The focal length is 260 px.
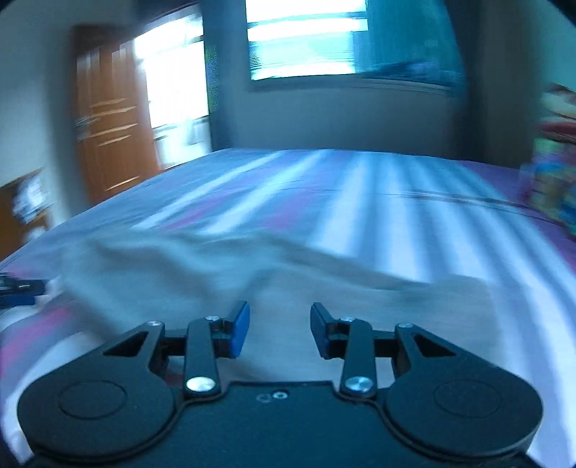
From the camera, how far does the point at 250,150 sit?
123.4 centimetres

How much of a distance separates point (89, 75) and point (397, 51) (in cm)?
238.3

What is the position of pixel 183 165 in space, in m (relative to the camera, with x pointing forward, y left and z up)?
(0.989, 0.383, 0.318)

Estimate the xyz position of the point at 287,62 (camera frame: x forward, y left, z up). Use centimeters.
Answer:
(175.9, -5.8, 144.3)

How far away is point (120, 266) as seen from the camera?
0.30 metres

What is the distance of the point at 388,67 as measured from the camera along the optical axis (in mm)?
1591

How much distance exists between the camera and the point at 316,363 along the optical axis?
17.6 cm

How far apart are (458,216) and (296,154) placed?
75.8cm

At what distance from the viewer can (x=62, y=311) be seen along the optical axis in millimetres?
225

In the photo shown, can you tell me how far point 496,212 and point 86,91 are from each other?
2442 millimetres

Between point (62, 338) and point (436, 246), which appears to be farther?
point (436, 246)

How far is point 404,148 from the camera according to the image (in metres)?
1.65

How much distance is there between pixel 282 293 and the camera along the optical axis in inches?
9.86

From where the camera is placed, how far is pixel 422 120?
1.53 m

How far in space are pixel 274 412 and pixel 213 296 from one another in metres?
0.21

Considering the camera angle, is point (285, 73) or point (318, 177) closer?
point (318, 177)

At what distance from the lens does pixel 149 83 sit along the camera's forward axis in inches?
76.83

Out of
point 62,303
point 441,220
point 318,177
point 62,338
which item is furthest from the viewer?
point 318,177

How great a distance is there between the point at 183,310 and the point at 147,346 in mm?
170

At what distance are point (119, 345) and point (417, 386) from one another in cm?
8.7

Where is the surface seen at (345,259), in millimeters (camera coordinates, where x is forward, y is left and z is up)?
(304, -75, -15)

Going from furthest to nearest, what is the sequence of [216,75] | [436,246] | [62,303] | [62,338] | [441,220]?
[216,75]
[441,220]
[436,246]
[62,303]
[62,338]

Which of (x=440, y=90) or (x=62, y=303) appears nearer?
(x=62, y=303)
